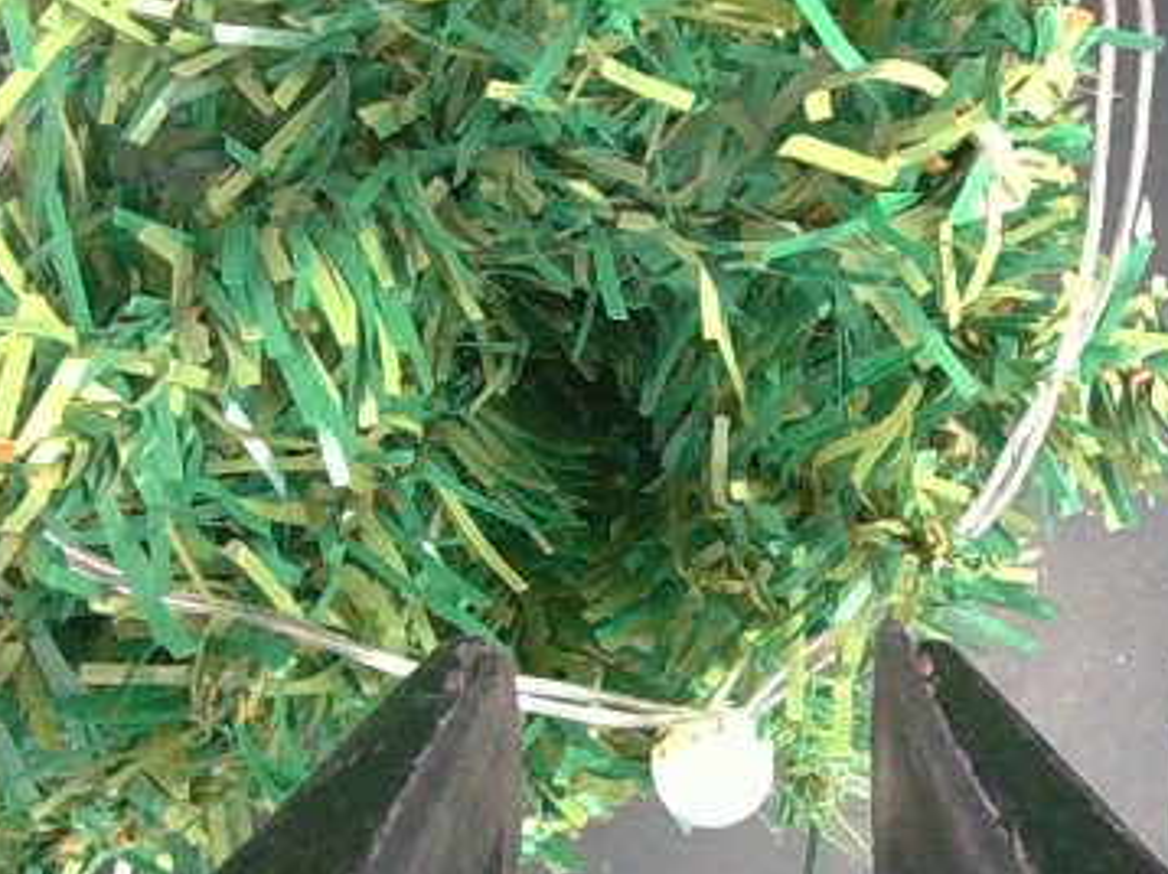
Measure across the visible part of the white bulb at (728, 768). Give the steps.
True span ≈ 1.6 cm
Edges: (657, 792), (775, 753)
Span in the image = √((775 − 657)² + (792 − 753)²) = 124 px
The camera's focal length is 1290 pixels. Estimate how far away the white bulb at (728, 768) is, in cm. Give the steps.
Distance from the camera = focal length × true span ÷ span in the image = 1290 × 1.6 ÷ 124 = 16.6 cm
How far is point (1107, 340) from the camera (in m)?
0.15
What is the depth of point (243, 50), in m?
0.12
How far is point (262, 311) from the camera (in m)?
0.12
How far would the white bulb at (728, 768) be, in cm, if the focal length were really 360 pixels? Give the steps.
Distance from the camera = focal length × true span ÷ span in the image = 360 × 1.6 ÷ 124 = 4.6 cm
